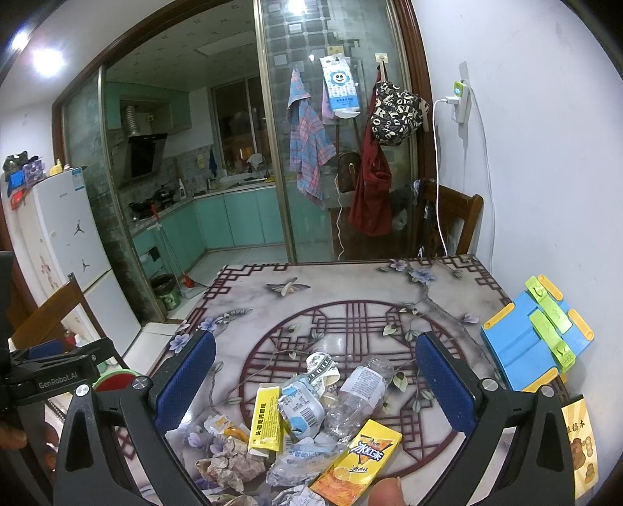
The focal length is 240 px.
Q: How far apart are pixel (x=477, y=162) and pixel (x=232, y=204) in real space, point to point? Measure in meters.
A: 2.529 metres
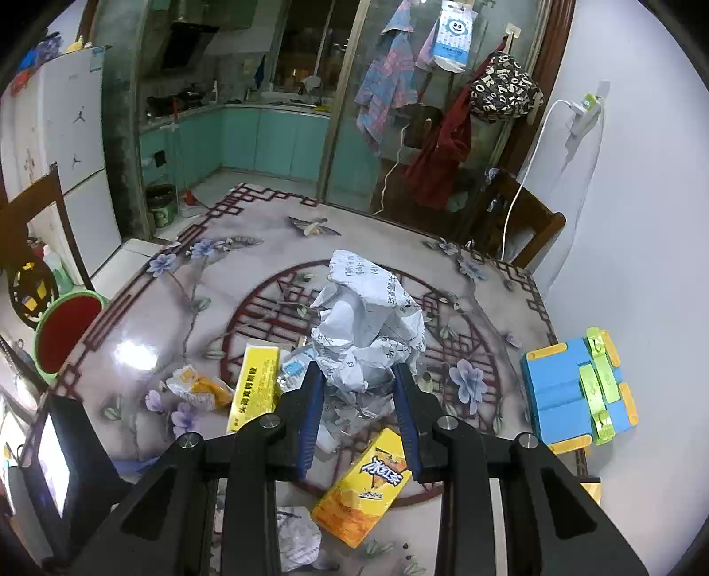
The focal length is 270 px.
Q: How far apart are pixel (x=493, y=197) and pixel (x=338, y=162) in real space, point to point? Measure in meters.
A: 0.663 metres
